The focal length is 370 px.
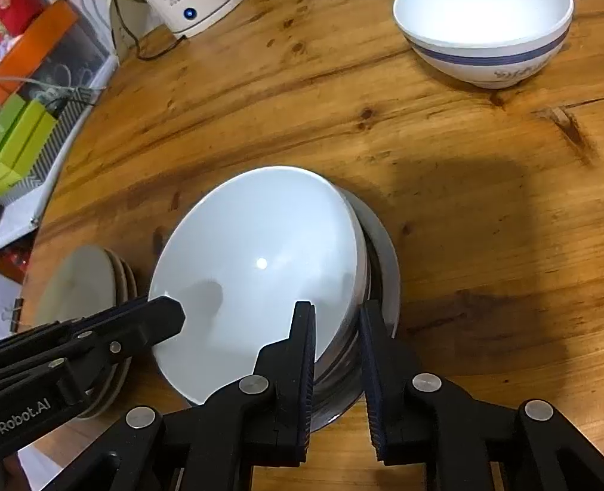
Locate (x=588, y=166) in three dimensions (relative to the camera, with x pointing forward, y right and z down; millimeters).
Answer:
(151, 154, -40)

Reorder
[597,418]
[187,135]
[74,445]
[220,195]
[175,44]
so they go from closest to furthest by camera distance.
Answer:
[597,418] → [220,195] → [74,445] → [187,135] → [175,44]

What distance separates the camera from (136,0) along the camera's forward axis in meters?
0.610

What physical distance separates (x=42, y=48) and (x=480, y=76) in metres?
0.815

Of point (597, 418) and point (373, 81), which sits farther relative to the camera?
point (373, 81)

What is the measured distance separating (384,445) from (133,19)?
860 millimetres

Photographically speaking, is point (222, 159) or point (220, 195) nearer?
point (220, 195)

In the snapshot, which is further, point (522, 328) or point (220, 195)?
point (220, 195)

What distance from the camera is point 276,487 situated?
16.3 centimetres

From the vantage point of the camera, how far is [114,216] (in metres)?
0.347

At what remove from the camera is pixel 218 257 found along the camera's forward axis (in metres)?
0.188

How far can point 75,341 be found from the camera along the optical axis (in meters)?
0.120

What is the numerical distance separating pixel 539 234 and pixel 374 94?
0.154m

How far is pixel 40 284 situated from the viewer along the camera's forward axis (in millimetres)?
387

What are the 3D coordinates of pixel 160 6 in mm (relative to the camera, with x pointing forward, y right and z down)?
(438, -223, -352)

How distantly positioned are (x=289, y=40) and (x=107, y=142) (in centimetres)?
29.2

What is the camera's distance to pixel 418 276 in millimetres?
178

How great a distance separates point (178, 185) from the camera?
31.0 centimetres

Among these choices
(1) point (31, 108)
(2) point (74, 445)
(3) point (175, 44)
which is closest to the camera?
(2) point (74, 445)

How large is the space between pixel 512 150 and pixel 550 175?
2.7 centimetres

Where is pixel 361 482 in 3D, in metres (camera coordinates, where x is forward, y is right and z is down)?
(0.146, 0.026, 0.113)

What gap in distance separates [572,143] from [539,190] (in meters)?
0.040

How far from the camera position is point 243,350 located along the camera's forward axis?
0.170 m
